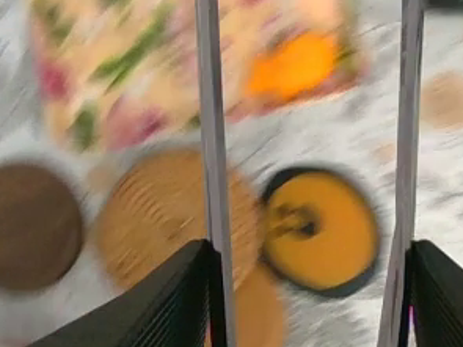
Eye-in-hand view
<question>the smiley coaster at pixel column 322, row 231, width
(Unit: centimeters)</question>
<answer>7.3 cm, roughly.</answer>
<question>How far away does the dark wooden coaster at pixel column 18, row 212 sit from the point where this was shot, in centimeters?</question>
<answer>The camera is 44.4 cm from the dark wooden coaster at pixel column 18, row 212.</answer>
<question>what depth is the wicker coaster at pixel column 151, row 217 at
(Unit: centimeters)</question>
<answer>The camera is 43.7 cm from the wicker coaster at pixel column 151, row 217.</answer>
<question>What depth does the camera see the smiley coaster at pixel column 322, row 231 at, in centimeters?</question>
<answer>The smiley coaster at pixel column 322, row 231 sits about 44.0 cm away.</answer>
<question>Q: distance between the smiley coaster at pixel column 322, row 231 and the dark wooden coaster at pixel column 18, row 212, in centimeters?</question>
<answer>20.1 cm or so.</answer>
